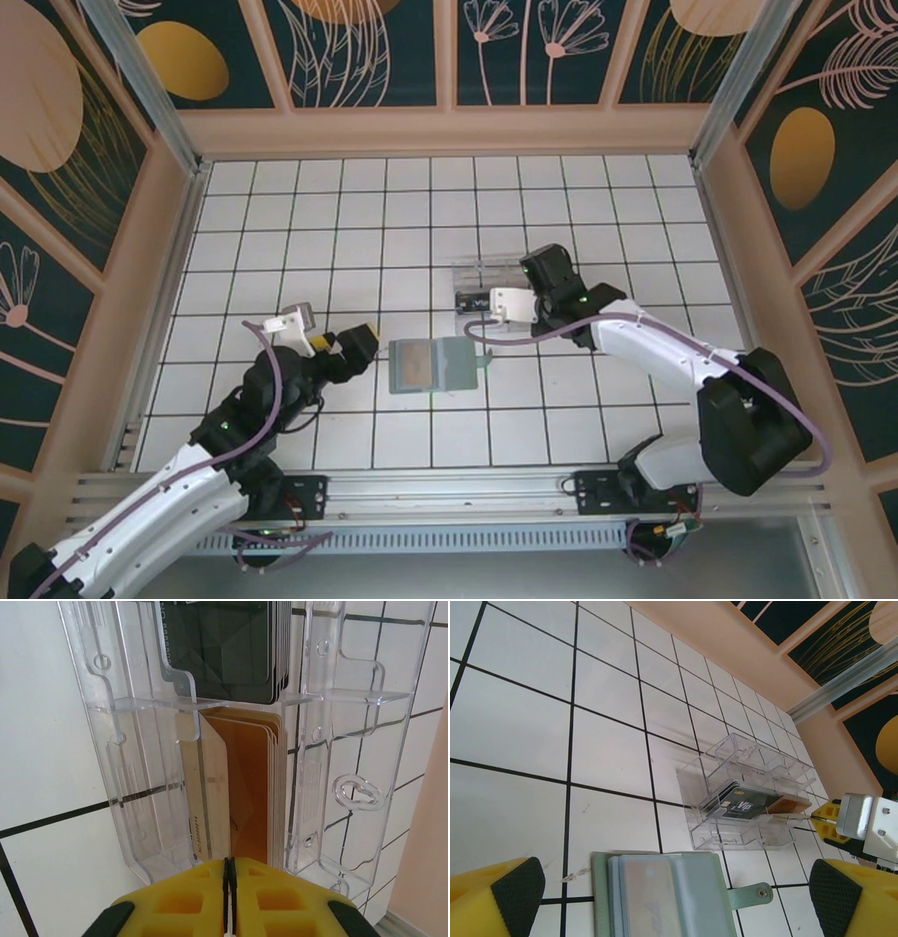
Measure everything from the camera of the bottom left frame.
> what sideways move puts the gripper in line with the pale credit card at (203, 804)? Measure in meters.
That's 0.01 meters to the left.
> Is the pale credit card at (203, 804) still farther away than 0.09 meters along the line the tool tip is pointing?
nope
